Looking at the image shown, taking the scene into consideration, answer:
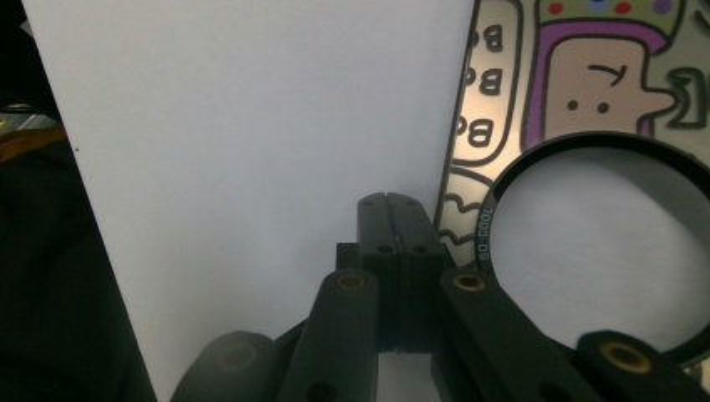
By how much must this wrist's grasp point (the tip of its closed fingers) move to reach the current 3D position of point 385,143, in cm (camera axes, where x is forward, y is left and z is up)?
(1.3, -0.2, 2.6)

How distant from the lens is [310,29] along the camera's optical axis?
0.462 feet

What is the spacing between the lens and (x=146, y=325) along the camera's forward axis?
142 mm

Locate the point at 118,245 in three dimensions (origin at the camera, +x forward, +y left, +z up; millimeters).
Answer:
(153, 100, -19)

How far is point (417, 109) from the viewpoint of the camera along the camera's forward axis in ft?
0.406

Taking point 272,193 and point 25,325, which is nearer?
point 272,193

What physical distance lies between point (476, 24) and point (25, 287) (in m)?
0.270

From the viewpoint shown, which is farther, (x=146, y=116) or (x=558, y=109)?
(x=146, y=116)

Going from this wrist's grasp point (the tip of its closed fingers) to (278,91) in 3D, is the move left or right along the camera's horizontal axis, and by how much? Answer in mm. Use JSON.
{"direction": "left", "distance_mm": 38}

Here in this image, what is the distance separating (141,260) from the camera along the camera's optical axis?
14.8 centimetres

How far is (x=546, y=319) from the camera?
9.4 cm

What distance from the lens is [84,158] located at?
167 millimetres

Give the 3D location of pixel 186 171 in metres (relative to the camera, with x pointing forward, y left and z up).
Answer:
(0.147, 0.068, 0.012)

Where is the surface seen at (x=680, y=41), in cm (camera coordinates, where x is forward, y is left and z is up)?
(10.3, -9.3, 4.5)

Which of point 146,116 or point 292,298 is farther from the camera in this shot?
point 146,116

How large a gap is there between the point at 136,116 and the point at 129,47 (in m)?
0.036

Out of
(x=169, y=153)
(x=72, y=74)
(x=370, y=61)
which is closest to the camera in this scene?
(x=370, y=61)

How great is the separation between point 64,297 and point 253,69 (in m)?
0.184

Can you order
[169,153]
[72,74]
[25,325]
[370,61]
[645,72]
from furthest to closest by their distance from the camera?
[25,325] → [72,74] → [169,153] → [370,61] → [645,72]

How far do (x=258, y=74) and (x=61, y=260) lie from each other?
0.184 metres

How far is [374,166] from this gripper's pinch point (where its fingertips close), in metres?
0.022

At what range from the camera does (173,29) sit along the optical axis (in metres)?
0.163

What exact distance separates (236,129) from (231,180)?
20 mm

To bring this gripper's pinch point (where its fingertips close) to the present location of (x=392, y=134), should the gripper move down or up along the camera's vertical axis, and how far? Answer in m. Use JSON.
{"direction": "up", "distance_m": 0.029}

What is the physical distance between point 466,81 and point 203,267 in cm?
11.5

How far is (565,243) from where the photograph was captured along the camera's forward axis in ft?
0.363

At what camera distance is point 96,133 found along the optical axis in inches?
6.56
